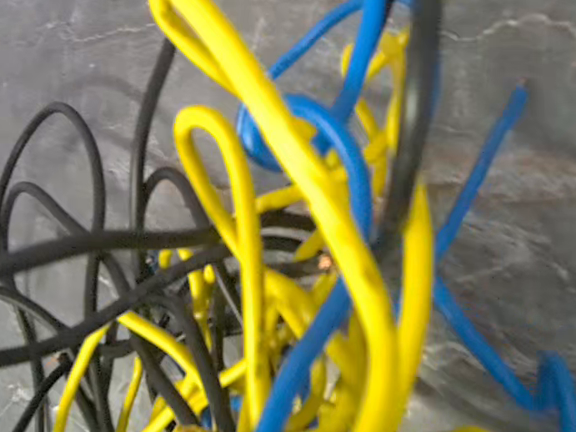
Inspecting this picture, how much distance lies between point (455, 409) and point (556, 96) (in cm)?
6.7

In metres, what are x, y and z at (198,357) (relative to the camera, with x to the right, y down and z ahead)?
(-0.017, 0.025, 0.107)

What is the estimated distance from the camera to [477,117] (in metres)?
0.126

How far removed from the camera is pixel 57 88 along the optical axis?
196 mm

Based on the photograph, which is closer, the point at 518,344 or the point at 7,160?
the point at 518,344

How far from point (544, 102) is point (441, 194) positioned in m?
0.028

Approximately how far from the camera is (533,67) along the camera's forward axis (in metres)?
0.120

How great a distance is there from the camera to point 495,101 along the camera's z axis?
0.124 m

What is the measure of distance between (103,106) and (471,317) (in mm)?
129

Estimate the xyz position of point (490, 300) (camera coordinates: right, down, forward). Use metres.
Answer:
(0.043, 0.017, 0.127)

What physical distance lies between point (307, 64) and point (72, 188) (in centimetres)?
9.9

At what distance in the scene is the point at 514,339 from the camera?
4.93 inches

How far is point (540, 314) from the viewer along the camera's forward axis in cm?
12.2

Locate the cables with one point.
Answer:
[303,245]

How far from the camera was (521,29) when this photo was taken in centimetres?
12.1

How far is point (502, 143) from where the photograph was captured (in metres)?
0.124

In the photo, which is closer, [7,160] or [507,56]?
[507,56]
